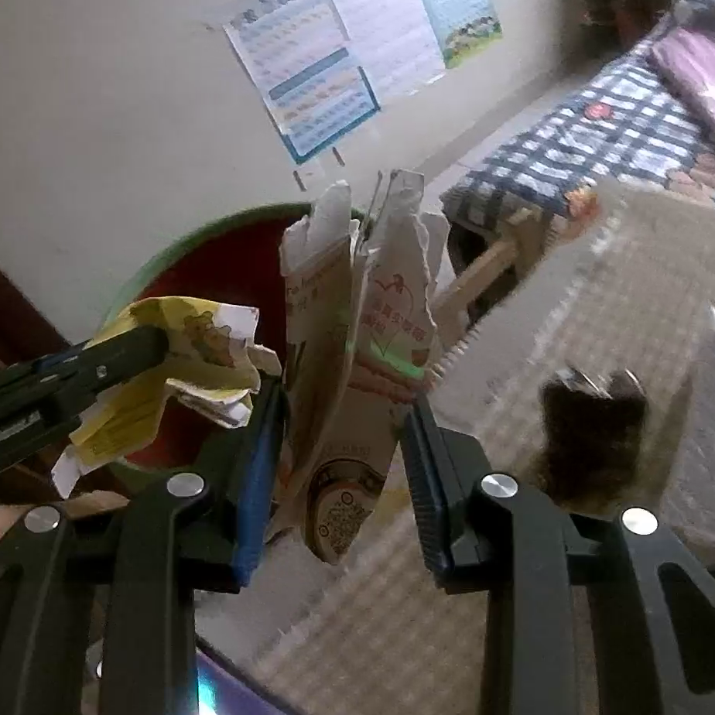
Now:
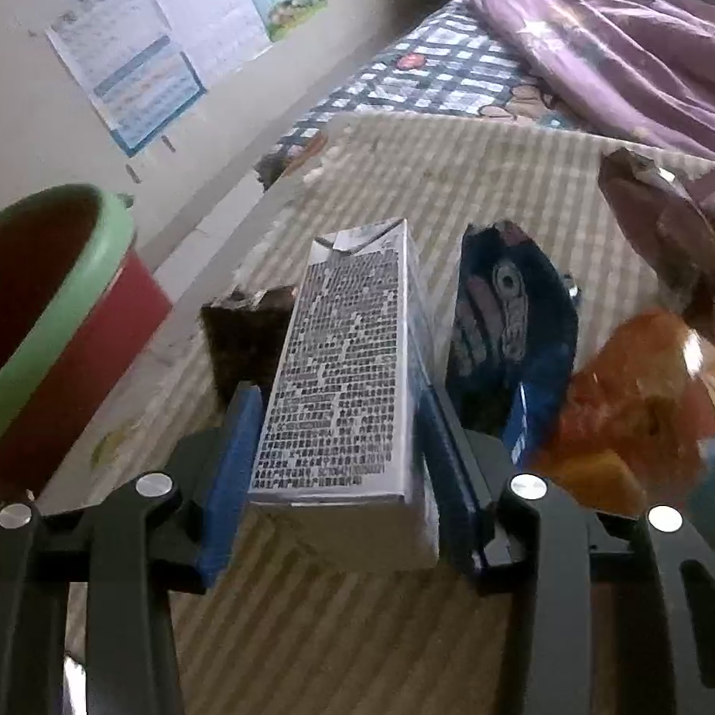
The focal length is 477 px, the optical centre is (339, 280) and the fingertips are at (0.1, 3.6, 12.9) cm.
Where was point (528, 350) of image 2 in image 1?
out of view
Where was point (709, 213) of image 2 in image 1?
out of view
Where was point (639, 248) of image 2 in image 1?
out of view
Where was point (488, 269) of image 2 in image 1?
out of view
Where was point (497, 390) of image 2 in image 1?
out of view
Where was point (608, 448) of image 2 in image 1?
out of view
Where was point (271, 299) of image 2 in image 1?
[619, 385]
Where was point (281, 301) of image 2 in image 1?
[626, 387]
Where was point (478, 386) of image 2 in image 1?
out of view
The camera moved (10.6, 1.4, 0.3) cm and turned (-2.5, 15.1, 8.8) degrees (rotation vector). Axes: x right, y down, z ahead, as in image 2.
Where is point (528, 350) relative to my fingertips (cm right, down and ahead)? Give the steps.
In image 1: out of view, so can't triangulate
Depth ≈ 15.6 cm
Right of the camera ≈ 6.6 cm
Down from the camera ≈ 2.5 cm
Offset = (right, down, depth) − fingertips = (6.6, 2.5, 15.6) − (0.1, 3.6, 12.9) = (6.5, -1.1, 2.7) cm
Would the fingertips close on that exact spot? no
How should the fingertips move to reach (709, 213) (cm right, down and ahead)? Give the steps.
In image 1: out of view, so can't triangulate
Depth ≈ 13.1 cm
Right of the camera ≈ 13.3 cm
Down from the camera ≈ -2.4 cm
Offset = (right, down, depth) − fingertips = (13.3, -2.4, 13.1) − (0.1, 3.6, 12.9) = (13.2, -6.0, 0.2) cm
Would the fingertips close on that exact spot? no
